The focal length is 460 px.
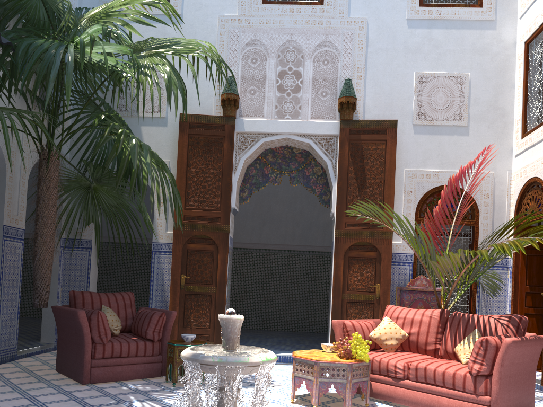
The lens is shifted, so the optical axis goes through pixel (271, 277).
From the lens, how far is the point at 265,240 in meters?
7.61

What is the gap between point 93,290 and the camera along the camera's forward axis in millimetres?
5014

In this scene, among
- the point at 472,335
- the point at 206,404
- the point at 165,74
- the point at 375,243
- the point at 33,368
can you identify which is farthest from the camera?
the point at 375,243

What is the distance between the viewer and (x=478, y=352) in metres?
2.79

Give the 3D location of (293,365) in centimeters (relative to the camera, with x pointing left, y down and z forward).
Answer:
(-15, 60, 315)

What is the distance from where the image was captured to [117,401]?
9.65 ft

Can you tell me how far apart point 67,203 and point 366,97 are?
3.27 meters

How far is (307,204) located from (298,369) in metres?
4.84

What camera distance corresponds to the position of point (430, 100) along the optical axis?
4782 millimetres

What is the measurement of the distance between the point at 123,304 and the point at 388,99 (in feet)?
11.0

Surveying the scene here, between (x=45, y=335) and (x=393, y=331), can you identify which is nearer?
(x=393, y=331)

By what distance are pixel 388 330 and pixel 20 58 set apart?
2.99 metres

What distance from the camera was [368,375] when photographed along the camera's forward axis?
3114mm

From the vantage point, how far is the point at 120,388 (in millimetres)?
3293

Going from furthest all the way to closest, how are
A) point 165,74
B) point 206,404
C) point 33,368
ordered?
point 33,368, point 165,74, point 206,404

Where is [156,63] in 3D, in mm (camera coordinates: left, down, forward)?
(861, -1603, 3485)

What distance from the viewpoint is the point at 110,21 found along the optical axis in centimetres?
348

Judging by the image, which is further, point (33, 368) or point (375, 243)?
point (375, 243)

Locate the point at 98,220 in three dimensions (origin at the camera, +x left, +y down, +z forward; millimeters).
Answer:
(1832, -602, 4929)

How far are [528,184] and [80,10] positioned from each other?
4.53 metres

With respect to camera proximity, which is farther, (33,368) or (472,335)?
(33,368)

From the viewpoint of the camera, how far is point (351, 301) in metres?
4.70

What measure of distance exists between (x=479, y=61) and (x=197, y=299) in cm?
379
